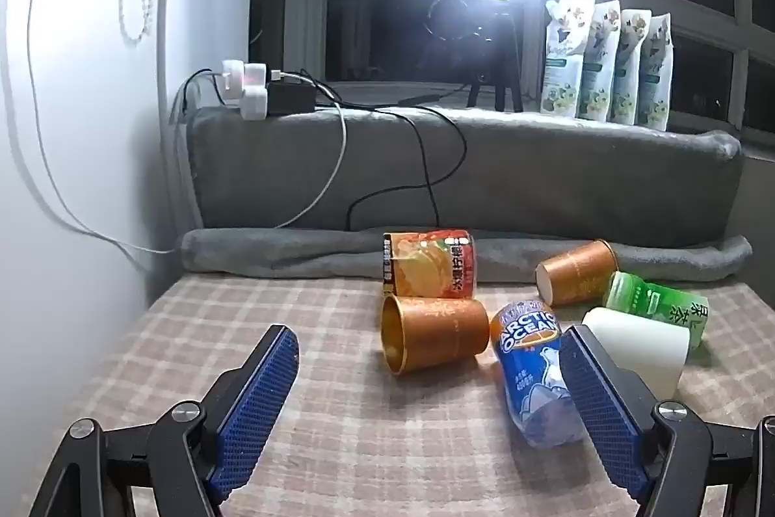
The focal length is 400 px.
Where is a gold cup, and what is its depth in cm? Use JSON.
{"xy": [424, 331], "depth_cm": 31.0}
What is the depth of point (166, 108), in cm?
45.4
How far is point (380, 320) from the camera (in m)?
0.37
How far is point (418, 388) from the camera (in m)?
0.32
